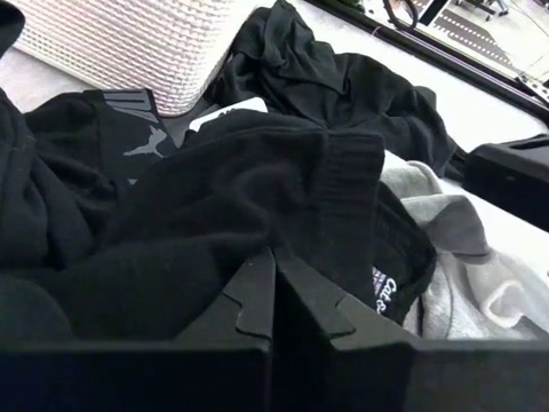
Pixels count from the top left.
Along the approach vector, what's the offset from the TCP to the grey Puma garment at x=488, y=299? -> 4.8 centimeters
how much to move the arm left or right and up or down so it lines up with the grey Puma garment at x=488, y=299 -> right: 10.6 centimeters, down: 4.3 centimeters
